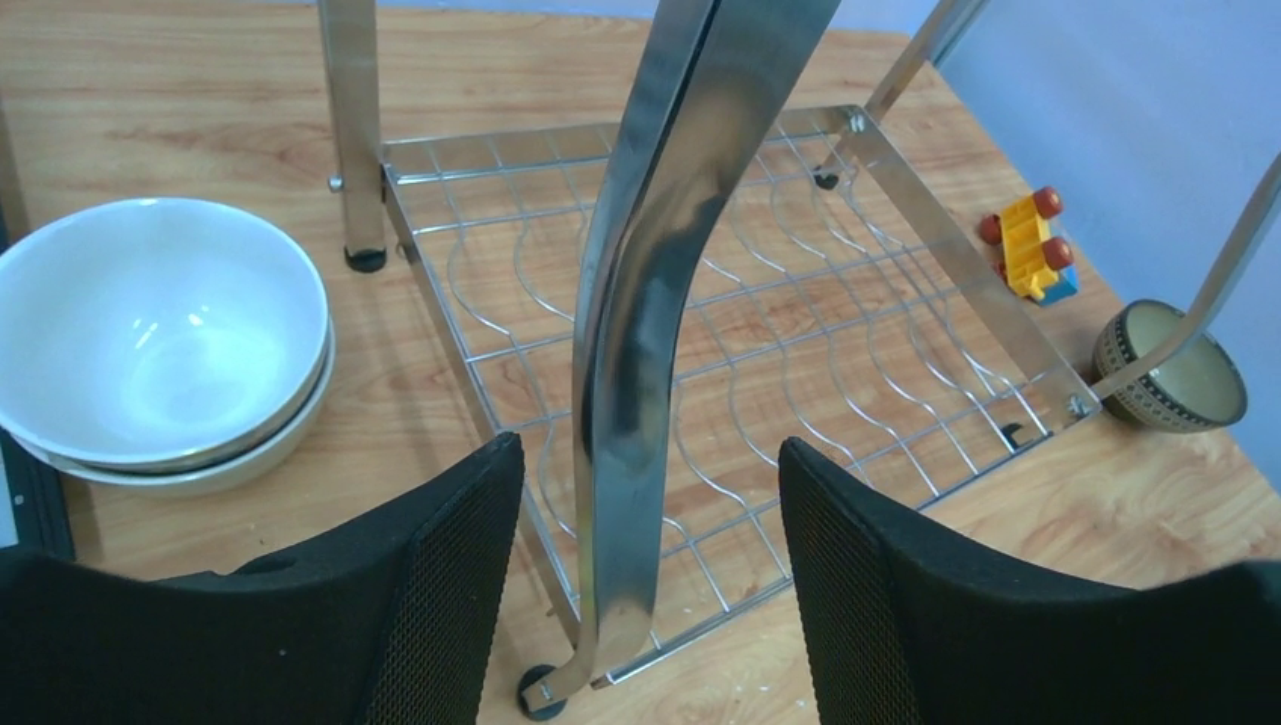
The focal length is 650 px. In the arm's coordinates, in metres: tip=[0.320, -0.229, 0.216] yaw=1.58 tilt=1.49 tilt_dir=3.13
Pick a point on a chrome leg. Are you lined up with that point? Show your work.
Chrome leg: pixel (650, 378)
Going straight down, the gripper lands at: (648, 450)
Offset right in the image: about -0.008 m
Offset up in the image: about 0.001 m
Image right, in the arm's axes = (cos(yaw), sin(yaw)) = (cos(1.58), sin(1.58)) = (-0.009, 1.000)
Image up, in the arm's axes = (-sin(yaw), cos(yaw)) = (-1.000, -0.009)
Move = offset right * image right + offset up * image up = -0.008 * (-0.009, 1.000) + 0.001 * (-1.000, -0.009) = (-0.001, -0.008) m
Target = tip + move = (0.320, -0.229) + (-0.001, -0.008) = (0.319, -0.237) m
Length of the move = sqrt((-0.001)^2 + (-0.008)^2) = 0.008 m
Lined up (within 0.02 m)? 0.008 < 0.02, so yes
